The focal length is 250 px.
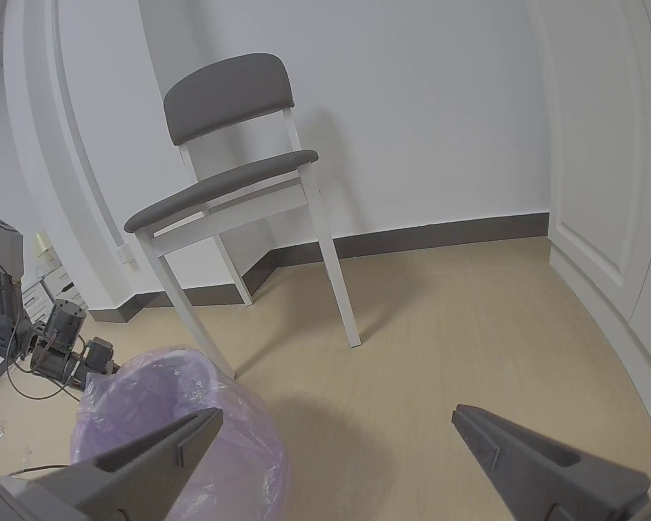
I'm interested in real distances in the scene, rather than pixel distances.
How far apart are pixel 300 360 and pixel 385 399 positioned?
0.779ft

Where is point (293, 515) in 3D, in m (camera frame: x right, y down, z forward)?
(-0.054, 0.381, 0.264)

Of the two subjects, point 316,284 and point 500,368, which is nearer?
point 500,368

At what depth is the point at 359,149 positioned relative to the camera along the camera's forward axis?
0.85 m

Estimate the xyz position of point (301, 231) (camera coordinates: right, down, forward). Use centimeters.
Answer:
(-10.2, -12.3, 105.7)

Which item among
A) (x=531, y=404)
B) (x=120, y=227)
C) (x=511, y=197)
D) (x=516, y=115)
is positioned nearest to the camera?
(x=531, y=404)

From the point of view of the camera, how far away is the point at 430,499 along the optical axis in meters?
0.24

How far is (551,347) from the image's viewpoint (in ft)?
1.26

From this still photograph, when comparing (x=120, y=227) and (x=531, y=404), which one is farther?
(x=120, y=227)

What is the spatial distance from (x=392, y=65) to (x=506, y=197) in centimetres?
59.2

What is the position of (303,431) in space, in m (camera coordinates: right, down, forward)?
(-0.043, 0.316, 0.403)

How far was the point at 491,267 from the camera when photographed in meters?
0.70

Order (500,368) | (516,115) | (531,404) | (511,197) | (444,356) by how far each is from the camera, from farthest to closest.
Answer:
(511,197)
(516,115)
(444,356)
(500,368)
(531,404)

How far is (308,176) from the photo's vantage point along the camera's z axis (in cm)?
42.8

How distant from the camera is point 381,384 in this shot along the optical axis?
0.46m

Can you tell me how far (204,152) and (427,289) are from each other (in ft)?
2.85

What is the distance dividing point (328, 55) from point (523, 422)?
1.10 meters

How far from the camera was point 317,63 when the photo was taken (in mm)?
749

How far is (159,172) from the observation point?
0.79 meters

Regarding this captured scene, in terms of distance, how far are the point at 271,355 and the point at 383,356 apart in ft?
0.96

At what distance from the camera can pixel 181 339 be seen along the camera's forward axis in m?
0.82

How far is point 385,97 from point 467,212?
0.49m

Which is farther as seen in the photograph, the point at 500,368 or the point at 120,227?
the point at 120,227
